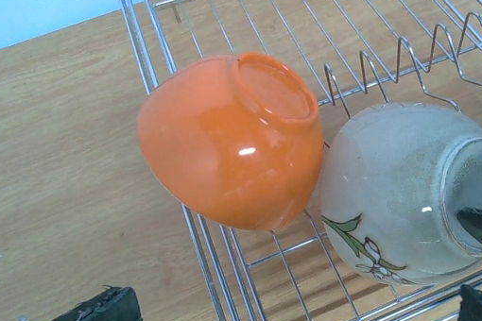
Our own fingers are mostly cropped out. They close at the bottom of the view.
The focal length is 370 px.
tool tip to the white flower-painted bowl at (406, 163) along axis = 99 mm.
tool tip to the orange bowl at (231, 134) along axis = 108 mm.
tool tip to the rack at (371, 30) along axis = 353 mm.
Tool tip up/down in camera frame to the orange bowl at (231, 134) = Up.
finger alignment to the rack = Right by 79 mm; up by 43 mm.
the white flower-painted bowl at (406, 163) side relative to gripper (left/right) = Right.
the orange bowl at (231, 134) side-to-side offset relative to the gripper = Left by 33 mm.
